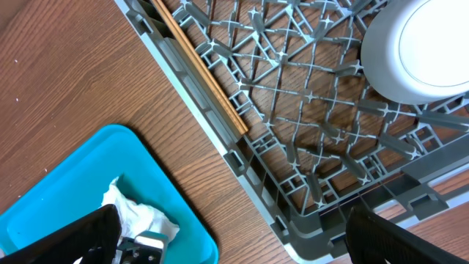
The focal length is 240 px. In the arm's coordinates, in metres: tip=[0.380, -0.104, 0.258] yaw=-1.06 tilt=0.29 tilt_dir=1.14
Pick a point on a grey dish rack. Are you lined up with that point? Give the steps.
Grey dish rack: at (306, 226)
Spot straight below the gripper: (264, 121)
Error right in the image ≈ 0.063 m
Error up in the image ≈ -0.133 m
Image right, in the arm's axes = (cos(yaw), sin(yaw)) = (cos(-1.06), sin(-1.06)) = (0.489, -0.872)
Image up, in the arm's axes = (-sin(yaw), cos(yaw)) = (0.872, 0.489)
Move = error right · image right + error up · image up = 0.063 · (0.489, -0.872) + (-0.133) · (0.872, 0.489) = (-0.085, -0.120) m
Goal = tip + move = (0.380, -0.104) + (-0.085, -0.120) = (0.295, -0.224) m
Length of the move = √((-0.085)² + (-0.120)²) = 0.147 m
Lined up (within 0.02 m)? 0.147 ≥ 0.02, so no
